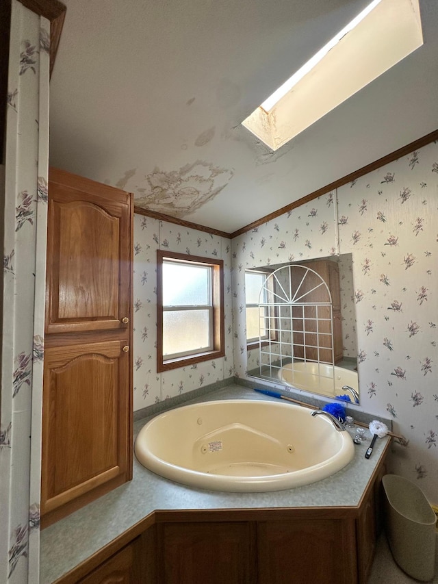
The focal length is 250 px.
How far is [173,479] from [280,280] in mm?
1680

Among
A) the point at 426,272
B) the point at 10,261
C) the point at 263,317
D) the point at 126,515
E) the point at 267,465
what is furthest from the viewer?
the point at 263,317

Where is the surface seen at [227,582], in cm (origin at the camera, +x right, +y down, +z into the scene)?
(4, 122, 106)

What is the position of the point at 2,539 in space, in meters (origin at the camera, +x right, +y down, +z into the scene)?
(-0.52, 0.60, 0.61)

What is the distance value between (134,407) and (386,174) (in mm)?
2398

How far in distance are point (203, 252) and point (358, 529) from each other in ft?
6.66

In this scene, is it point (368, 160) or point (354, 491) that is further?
point (368, 160)

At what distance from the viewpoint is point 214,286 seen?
2545 mm

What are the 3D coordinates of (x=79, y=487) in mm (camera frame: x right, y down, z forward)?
(-571, 802, 1036)

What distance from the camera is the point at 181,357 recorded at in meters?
2.22

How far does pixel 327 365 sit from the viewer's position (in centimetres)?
201

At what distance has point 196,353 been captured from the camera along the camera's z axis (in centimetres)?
236

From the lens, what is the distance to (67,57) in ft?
2.86

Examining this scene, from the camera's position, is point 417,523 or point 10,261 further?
point 417,523

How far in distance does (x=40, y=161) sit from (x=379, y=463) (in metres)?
1.99

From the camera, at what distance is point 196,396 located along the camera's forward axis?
2254 millimetres

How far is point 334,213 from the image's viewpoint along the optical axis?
75.9 inches

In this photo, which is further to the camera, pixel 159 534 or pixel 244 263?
pixel 244 263

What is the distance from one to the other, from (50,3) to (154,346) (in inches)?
69.4

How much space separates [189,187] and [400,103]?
1225 mm

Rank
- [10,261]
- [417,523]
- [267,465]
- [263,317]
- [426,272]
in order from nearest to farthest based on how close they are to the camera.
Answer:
[10,261] < [417,523] < [426,272] < [267,465] < [263,317]

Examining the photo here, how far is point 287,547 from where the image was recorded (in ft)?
3.51

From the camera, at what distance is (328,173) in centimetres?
178
